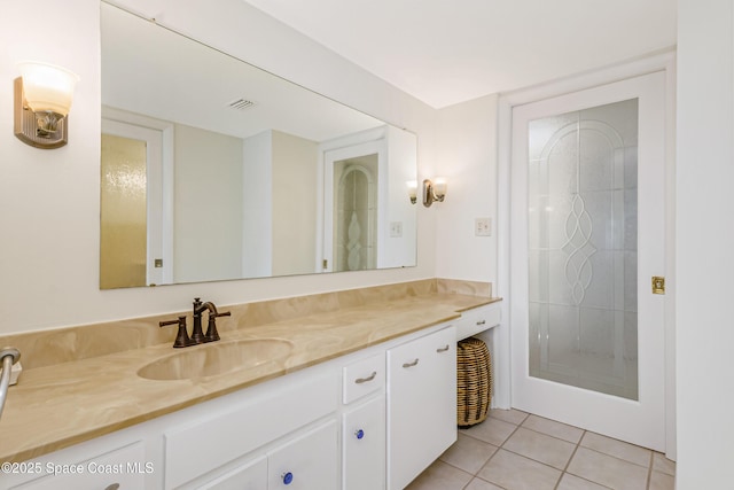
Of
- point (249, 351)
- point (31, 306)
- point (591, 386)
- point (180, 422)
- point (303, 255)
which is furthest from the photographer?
point (591, 386)

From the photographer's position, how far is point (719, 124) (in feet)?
2.65

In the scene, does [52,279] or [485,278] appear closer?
[52,279]

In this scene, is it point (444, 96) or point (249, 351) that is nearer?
point (249, 351)

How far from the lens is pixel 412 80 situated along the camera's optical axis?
237cm

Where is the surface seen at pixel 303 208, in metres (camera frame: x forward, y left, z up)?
(1.91, 0.34, 0.20)

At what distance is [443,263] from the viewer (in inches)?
112

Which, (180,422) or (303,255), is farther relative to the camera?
(303,255)

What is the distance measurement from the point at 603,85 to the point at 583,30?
62 centimetres

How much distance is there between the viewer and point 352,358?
136 cm

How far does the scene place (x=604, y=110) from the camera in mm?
2271

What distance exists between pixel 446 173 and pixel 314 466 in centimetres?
226

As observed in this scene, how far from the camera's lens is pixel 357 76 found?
216 cm

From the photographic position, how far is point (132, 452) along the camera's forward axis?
32.0 inches

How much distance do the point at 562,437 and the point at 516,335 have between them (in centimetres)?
67

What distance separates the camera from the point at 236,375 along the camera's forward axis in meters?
1.03

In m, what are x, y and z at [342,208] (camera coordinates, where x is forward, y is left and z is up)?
(2.12, 0.15, 0.22)

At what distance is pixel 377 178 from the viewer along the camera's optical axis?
2324 mm

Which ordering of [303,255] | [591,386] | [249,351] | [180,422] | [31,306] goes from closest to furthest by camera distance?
[180,422] → [31,306] → [249,351] → [303,255] → [591,386]

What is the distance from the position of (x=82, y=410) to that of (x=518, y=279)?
2.51 m

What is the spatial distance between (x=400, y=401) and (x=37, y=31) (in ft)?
6.12

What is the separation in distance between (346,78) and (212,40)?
2.64 ft

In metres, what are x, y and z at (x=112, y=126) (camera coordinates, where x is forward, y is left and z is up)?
(1.26, 0.90, 0.42)
